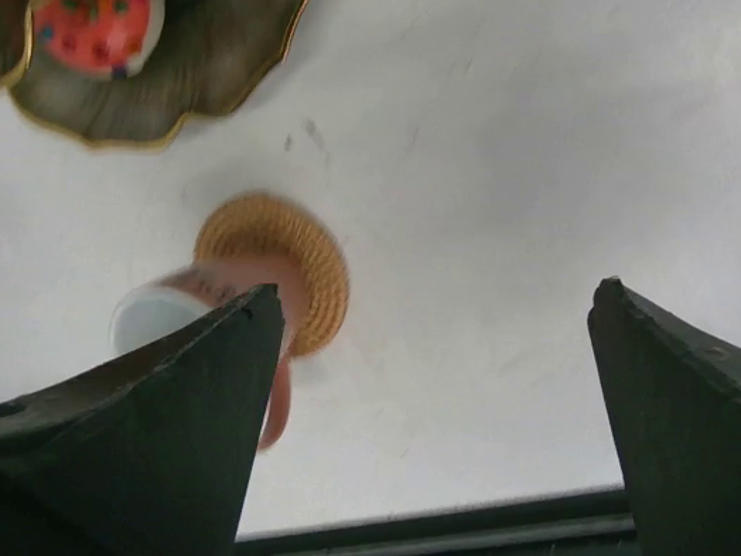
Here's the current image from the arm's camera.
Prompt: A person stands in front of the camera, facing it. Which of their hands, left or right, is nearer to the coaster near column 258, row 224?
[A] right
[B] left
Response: [A]

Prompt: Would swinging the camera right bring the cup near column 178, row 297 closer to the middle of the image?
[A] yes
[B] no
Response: [B]

